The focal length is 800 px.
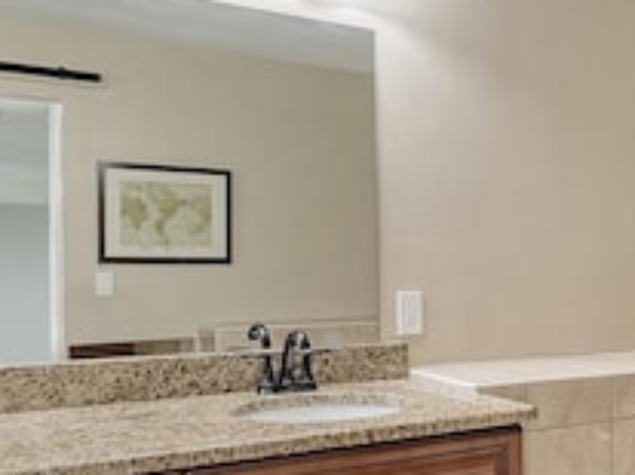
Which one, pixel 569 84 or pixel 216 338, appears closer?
pixel 216 338

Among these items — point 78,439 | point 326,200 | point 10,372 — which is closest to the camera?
point 78,439

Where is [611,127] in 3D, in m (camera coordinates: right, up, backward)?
(1.01, 0.37, -2.62)

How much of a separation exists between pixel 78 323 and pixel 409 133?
3.33 ft

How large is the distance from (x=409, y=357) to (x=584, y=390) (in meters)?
0.50

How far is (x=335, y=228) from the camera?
2205 millimetres

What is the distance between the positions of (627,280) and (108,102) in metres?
1.72

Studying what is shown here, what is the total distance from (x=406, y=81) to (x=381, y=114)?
0.13m

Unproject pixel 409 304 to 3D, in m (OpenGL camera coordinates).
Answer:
(0.28, -0.20, -2.27)

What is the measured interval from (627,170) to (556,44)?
1.62 feet

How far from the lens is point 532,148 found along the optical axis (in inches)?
97.3

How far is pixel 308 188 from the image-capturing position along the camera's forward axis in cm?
219

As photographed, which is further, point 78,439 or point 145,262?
point 145,262

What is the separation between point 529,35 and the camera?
2.49 metres

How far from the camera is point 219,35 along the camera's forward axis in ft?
7.00

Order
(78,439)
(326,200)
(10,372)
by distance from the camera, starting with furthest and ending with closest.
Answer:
(326,200)
(10,372)
(78,439)

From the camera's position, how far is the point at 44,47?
198 centimetres

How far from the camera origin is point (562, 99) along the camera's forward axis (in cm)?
253

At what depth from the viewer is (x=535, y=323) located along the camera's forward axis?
2.45m

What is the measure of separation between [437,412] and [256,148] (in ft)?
2.85

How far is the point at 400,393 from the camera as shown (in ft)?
6.61

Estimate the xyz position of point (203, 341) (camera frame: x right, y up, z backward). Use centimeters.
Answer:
(-27, -27, -206)

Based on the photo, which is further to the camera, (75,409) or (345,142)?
(345,142)
